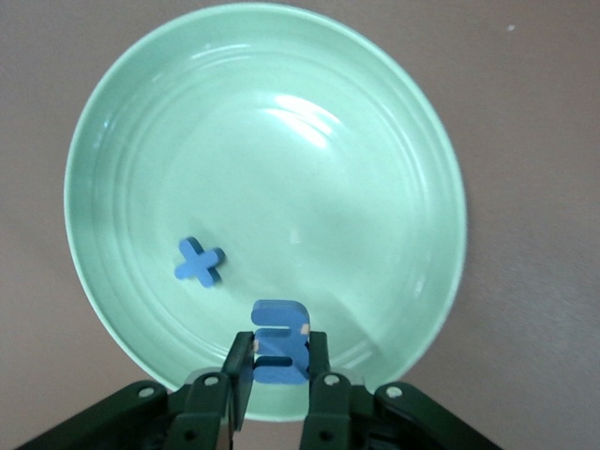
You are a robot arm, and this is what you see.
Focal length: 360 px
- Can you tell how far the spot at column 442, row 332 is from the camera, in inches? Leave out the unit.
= 7.4
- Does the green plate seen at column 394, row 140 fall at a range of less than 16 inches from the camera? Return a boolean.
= True
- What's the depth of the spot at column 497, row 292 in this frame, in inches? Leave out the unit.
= 7.0
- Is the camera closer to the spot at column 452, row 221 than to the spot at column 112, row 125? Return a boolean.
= True
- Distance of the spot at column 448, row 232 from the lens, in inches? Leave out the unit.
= 6.1
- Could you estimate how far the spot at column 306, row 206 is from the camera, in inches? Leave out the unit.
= 7.3
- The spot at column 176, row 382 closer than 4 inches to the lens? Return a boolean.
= False
